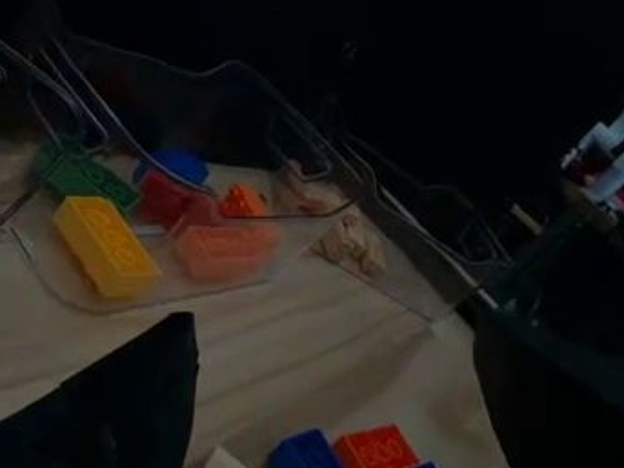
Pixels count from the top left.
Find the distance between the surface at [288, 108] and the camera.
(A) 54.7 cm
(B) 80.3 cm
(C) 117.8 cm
(A) 54.7 cm
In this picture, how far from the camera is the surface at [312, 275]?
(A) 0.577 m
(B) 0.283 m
(A) 0.577 m
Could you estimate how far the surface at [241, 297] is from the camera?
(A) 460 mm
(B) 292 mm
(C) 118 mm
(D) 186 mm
(A) 460 mm
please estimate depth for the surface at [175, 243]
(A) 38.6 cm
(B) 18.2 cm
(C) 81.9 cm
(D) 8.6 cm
(A) 38.6 cm
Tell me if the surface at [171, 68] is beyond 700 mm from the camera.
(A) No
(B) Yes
(A) No
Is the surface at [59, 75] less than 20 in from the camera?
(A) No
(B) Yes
(B) Yes
